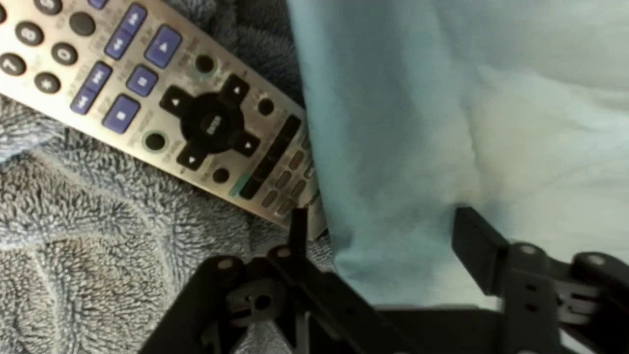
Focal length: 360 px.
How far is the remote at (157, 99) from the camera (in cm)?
12.3
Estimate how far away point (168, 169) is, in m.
0.130
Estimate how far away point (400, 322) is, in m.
0.089
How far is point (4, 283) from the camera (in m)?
0.139
